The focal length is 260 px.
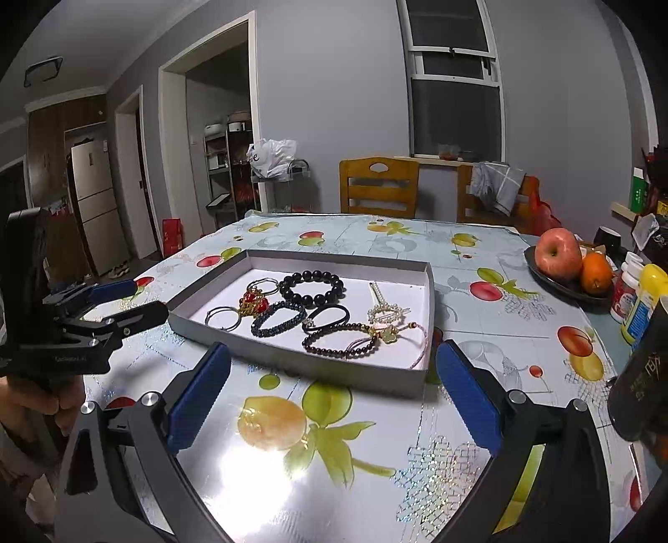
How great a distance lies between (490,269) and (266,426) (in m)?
0.405

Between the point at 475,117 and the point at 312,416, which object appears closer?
the point at 312,416

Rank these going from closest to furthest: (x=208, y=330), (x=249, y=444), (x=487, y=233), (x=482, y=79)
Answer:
(x=249, y=444) → (x=208, y=330) → (x=487, y=233) → (x=482, y=79)

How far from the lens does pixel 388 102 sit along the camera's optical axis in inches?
43.40

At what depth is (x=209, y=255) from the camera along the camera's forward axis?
50.8 centimetres

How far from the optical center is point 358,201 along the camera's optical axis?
4.406 ft

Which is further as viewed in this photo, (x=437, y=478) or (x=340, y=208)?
(x=340, y=208)

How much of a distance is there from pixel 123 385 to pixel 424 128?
1.539m

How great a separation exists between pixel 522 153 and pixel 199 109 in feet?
9.189

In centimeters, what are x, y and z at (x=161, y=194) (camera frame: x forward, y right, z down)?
(204.9, -167.3, -79.2)

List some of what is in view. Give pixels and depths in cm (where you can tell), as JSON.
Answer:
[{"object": "black bead bracelet", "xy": [312, 287]}, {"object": "shallow grey tray", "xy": [292, 365], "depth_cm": 21.0}, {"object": "pink cord bracelet", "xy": [417, 339]}, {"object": "pearl hair clip", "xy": [386, 310], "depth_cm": 29.9}, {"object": "apple", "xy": [557, 253]}]

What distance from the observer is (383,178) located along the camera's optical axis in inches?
47.59

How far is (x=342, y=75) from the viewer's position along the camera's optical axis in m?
1.100

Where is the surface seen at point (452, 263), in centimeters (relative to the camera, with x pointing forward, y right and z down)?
(40.8, 20.9, -1.8)

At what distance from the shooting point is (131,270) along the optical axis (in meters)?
2.413

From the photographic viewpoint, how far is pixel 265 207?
164.2 centimetres

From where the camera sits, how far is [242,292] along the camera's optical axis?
360mm

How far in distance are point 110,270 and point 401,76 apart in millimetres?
3665
